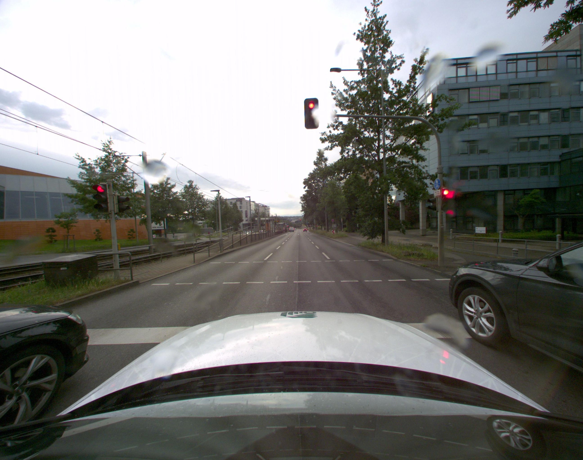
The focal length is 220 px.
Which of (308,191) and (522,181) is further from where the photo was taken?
(308,191)

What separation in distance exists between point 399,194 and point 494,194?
21904 millimetres

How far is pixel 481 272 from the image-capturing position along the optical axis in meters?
2.83

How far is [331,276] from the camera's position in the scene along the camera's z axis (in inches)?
279

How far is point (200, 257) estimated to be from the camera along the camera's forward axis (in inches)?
472

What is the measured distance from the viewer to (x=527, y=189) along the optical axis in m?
29.2

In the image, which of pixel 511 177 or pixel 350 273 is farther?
pixel 511 177

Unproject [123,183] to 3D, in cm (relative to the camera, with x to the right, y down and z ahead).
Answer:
(-2416, -625, 3067)

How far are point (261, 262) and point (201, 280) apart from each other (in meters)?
3.80

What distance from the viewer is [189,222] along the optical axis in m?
57.2

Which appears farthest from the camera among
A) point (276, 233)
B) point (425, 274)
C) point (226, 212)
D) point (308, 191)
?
point (226, 212)

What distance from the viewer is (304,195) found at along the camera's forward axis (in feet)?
146

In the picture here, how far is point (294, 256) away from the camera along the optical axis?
40.7ft

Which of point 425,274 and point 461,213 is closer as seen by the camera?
point 425,274

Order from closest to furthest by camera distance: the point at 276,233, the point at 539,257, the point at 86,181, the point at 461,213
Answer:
1. the point at 539,257
2. the point at 86,181
3. the point at 461,213
4. the point at 276,233

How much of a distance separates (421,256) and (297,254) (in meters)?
6.64

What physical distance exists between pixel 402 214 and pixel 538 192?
1883 cm

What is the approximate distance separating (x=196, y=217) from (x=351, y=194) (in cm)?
3578

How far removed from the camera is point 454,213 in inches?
1404

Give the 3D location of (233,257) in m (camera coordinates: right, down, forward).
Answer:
(-3.56, 1.62, 12.47)

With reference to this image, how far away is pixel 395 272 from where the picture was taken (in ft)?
24.5

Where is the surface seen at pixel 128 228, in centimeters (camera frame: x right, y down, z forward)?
(-3537, -10, 4630)

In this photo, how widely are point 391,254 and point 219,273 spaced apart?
28.3 ft
